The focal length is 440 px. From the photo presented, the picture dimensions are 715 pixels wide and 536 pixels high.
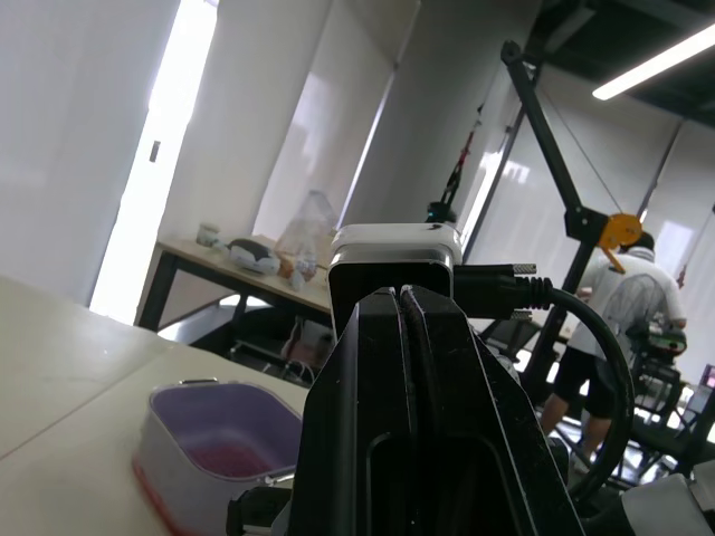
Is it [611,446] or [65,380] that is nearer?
[611,446]

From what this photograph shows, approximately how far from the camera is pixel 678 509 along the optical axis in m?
0.29

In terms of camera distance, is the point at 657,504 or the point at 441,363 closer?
the point at 441,363

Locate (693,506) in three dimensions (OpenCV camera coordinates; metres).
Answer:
(0.218, 0.155, 0.282)

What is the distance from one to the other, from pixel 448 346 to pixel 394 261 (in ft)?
0.24

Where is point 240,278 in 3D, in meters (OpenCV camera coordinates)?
(-0.351, 0.030, 1.321)

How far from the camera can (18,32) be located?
0.82m

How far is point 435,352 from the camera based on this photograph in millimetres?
66

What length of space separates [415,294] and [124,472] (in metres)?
0.42

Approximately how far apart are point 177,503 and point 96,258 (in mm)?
1122

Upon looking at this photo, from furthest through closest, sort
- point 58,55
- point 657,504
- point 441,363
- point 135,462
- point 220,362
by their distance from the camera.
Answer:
point 58,55
point 220,362
point 135,462
point 657,504
point 441,363

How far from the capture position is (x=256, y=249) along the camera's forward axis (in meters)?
1.40

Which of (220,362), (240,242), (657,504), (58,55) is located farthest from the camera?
(240,242)

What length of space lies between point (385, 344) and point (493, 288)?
0.09 m

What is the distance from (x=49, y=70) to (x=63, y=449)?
0.85 m

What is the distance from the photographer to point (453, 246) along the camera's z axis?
143 millimetres

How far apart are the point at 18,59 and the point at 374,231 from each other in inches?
40.53

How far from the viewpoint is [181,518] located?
0.35 metres

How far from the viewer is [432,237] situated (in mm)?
143

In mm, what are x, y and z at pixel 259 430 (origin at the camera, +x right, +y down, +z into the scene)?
(-109, 181, 489)

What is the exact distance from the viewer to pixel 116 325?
0.69 metres

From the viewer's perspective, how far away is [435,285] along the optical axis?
0.14 metres

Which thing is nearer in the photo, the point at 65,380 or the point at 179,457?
the point at 179,457
